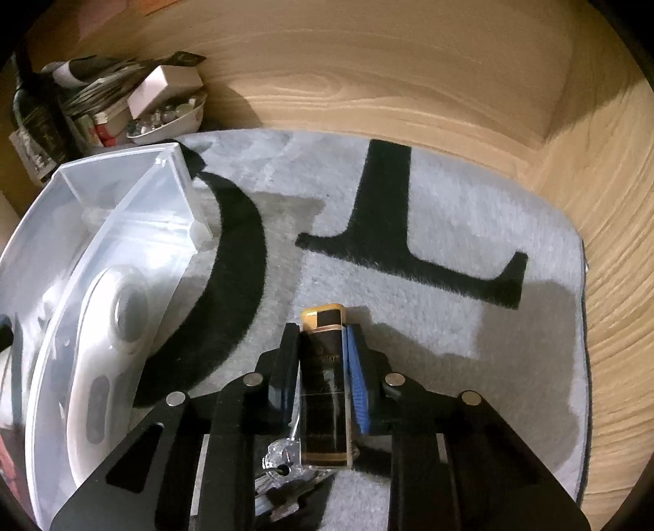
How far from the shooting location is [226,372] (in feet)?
0.392

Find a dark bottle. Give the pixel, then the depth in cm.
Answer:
(324,384), 9.8 cm

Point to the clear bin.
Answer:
(180, 191)

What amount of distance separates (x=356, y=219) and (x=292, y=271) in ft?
0.196

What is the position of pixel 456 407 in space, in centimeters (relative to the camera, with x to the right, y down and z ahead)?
(4.4, 4.4, 6.4)

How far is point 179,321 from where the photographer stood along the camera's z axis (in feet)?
0.437

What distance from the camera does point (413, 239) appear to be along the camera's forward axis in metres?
0.166

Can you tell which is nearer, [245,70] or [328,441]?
[328,441]

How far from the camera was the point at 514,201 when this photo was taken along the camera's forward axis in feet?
0.550

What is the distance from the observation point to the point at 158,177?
0.104m

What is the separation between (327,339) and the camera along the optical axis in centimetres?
11.1

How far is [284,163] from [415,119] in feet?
0.539

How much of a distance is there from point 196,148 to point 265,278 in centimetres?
18.5

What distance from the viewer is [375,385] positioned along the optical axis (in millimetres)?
74

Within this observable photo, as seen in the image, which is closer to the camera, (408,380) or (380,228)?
(408,380)

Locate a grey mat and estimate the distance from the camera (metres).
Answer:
(449, 203), 0.182 metres

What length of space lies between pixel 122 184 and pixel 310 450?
19.8cm

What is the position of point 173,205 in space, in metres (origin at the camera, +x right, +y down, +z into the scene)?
(-0.096, -0.043, 0.141)

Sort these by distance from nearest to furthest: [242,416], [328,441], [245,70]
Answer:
[242,416] → [328,441] → [245,70]

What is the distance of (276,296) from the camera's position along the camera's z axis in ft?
0.473
